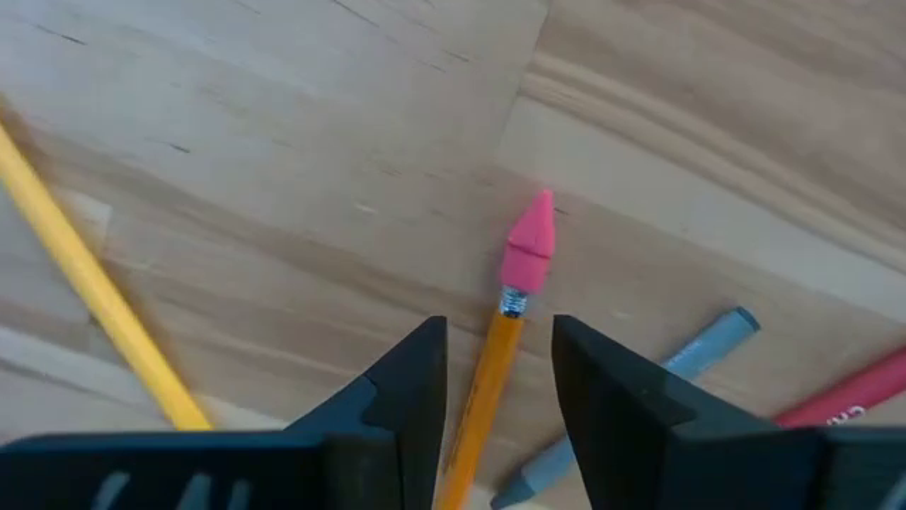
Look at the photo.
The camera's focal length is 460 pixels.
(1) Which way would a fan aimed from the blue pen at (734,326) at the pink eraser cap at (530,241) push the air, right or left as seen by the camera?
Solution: left
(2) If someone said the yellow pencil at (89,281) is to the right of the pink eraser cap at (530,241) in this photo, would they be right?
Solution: no
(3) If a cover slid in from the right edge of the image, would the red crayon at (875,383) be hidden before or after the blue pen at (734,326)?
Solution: before
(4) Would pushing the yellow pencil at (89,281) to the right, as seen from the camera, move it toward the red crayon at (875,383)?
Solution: yes
